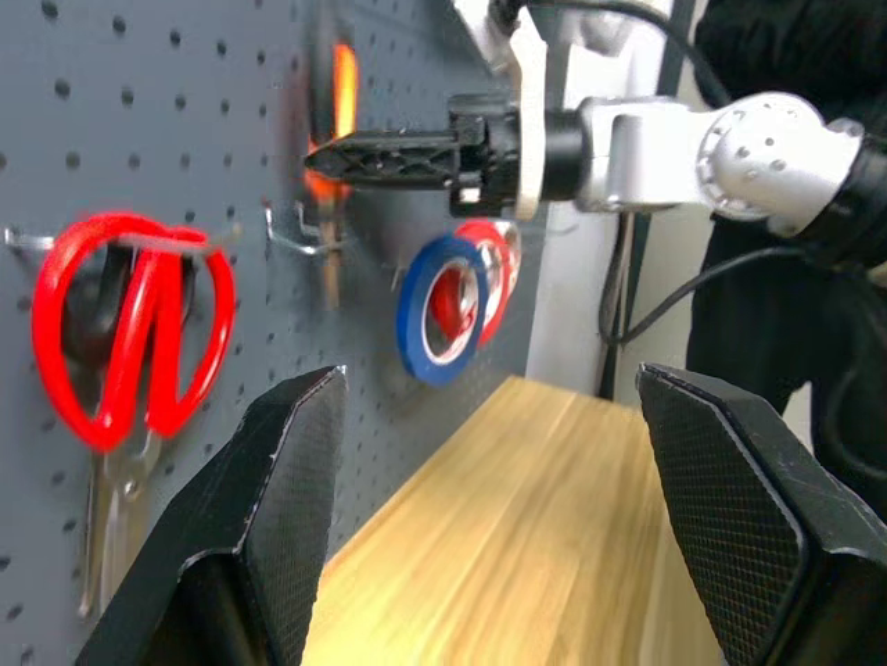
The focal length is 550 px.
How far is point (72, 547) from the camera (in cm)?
22.8
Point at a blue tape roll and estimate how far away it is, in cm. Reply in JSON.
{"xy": [445, 250], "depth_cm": 38.0}
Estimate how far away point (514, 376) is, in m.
0.759
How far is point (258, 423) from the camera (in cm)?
7.7
